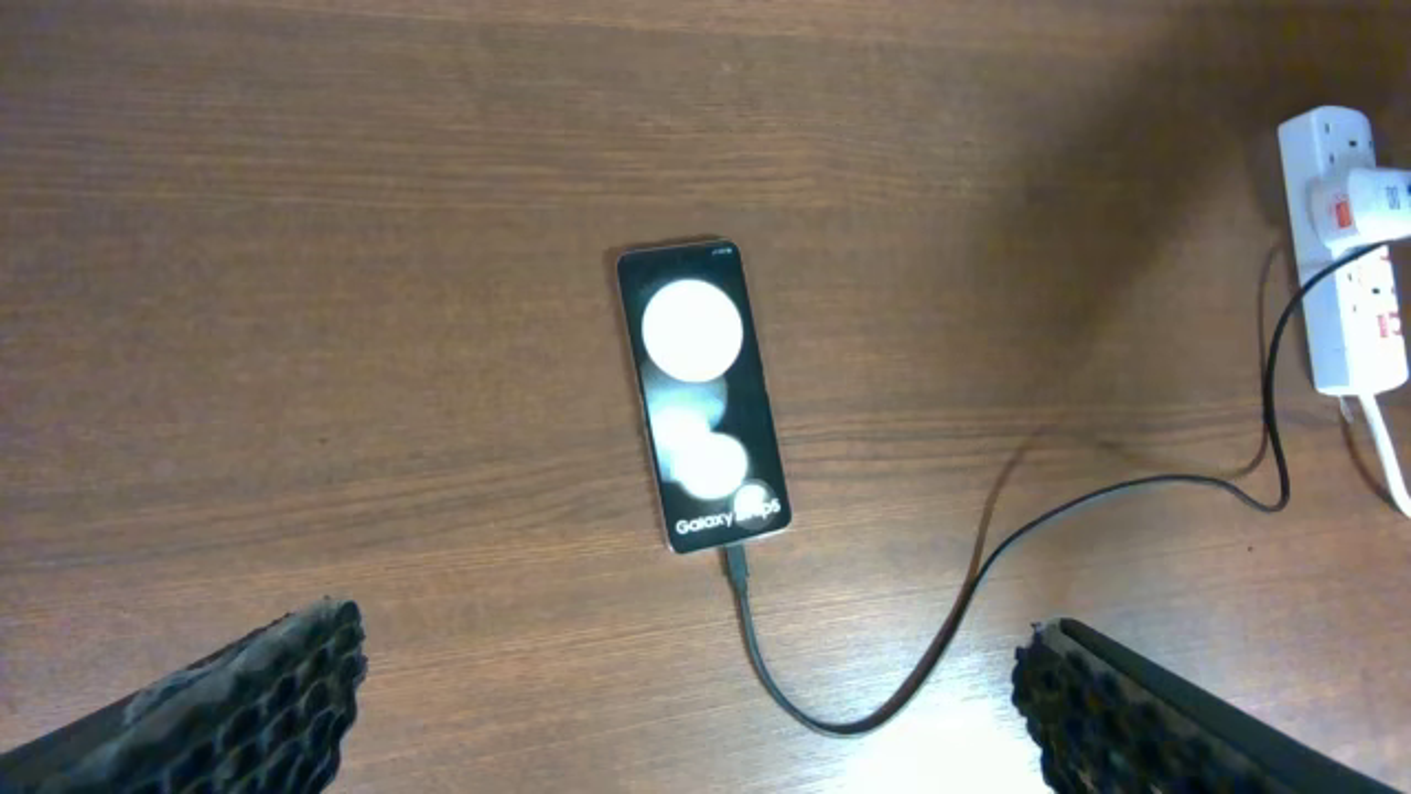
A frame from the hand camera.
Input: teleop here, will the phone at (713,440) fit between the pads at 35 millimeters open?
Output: nope
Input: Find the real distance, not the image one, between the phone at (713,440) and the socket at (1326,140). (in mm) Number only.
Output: 497
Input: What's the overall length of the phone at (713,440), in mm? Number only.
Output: 166
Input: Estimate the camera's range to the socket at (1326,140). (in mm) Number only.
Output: 505
